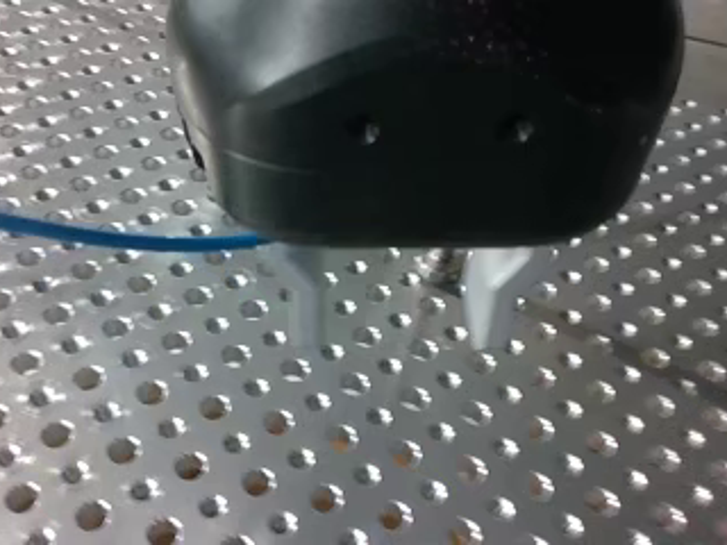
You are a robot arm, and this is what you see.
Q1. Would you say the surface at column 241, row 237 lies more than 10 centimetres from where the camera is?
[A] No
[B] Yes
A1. [B]

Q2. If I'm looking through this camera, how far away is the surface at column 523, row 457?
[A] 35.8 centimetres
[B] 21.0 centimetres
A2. [B]

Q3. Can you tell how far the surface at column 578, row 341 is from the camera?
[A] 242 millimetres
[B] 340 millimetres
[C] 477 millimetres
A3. [A]

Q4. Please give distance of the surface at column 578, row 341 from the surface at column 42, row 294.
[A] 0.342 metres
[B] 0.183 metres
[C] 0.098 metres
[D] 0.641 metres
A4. [B]

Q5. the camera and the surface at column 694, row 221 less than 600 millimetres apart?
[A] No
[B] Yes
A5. [B]

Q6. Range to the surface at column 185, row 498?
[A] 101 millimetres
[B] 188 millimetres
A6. [B]

